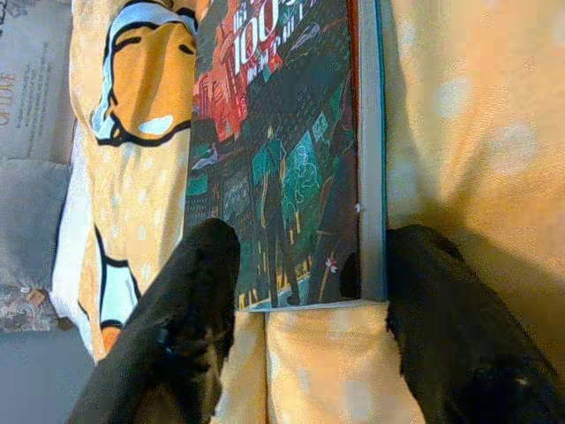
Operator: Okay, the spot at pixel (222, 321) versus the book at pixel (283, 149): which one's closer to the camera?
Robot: The spot at pixel (222, 321)
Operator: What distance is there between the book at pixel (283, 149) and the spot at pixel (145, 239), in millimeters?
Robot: Around 143 mm
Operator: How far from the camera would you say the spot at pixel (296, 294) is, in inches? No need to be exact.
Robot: Around 5 in
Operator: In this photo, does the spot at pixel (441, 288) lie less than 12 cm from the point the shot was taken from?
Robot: Yes
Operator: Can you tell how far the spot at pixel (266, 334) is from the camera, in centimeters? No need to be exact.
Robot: Around 16 cm
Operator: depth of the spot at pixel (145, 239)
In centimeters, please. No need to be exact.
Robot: Around 23 cm
